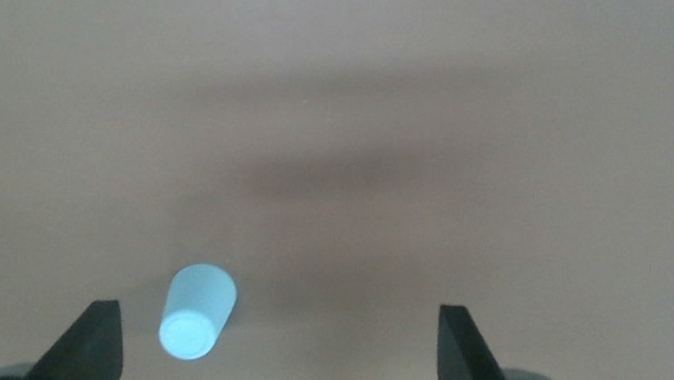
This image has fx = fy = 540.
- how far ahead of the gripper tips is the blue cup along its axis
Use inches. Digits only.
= 14.6
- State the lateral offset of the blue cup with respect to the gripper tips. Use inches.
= 4.3 to the left
